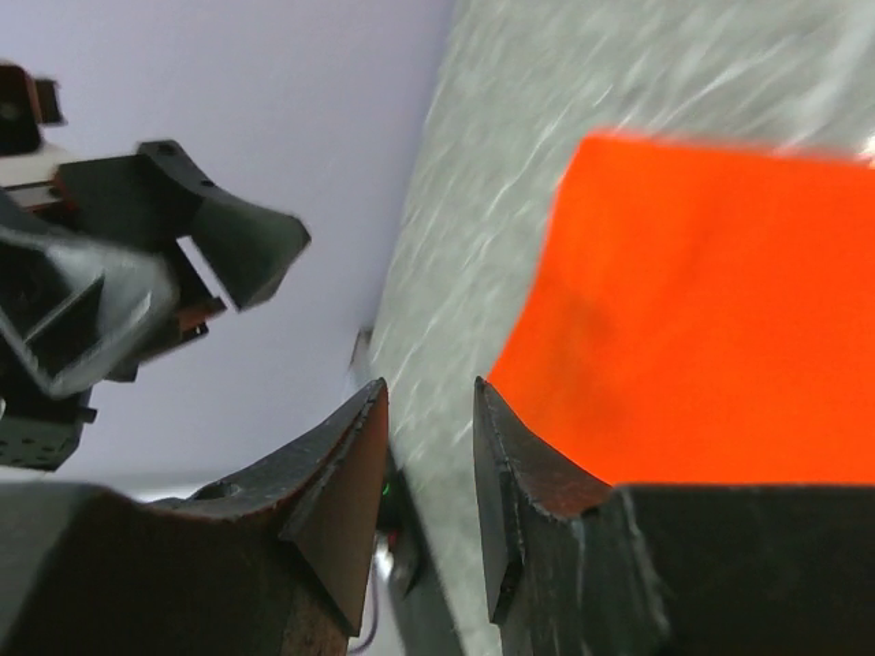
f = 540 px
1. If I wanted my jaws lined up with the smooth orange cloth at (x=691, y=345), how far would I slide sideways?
11.9 centimetres right
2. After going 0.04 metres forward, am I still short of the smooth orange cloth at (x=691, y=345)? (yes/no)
yes
